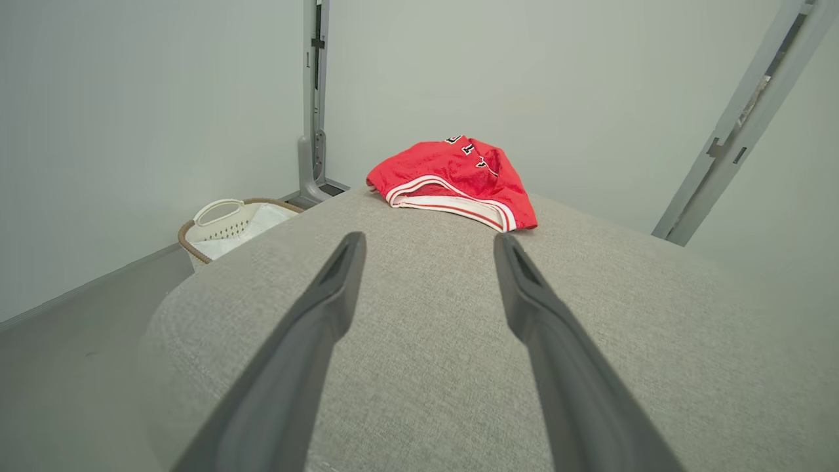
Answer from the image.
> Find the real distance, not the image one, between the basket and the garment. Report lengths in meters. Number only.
0.570
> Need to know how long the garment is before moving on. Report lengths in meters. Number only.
0.210
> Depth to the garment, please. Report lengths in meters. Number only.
0.452
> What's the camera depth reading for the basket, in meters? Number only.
0.727
